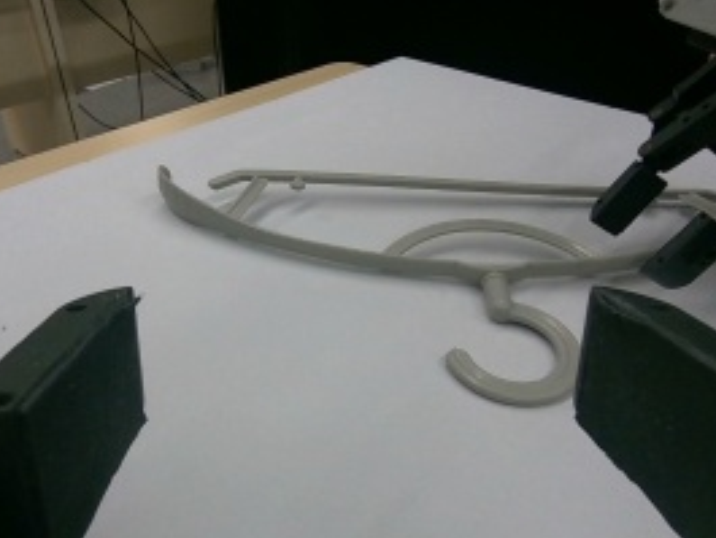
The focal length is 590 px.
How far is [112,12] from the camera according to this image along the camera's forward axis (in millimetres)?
1507

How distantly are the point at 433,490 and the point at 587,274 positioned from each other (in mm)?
169

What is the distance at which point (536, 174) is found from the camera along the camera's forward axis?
44.5 cm

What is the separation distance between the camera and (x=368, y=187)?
1.391ft

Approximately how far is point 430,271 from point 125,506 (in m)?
0.196

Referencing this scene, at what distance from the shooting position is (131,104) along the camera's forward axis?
67.65 inches

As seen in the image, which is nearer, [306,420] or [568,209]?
[306,420]

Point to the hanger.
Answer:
[328,252]

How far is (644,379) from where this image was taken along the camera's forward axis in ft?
0.287

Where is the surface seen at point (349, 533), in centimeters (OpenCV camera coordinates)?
(-0.3, 9.3, 20.5)

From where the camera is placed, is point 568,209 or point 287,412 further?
point 568,209

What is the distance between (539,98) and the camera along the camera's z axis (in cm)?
57.6

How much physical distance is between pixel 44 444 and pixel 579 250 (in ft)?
1.082

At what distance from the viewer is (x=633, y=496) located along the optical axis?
0.223 meters

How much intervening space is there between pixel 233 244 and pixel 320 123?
0.670 feet

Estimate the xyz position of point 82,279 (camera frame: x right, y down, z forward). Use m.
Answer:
(-0.157, 0.006, 0.323)

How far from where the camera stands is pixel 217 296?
1.033 feet

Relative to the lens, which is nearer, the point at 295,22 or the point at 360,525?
the point at 360,525
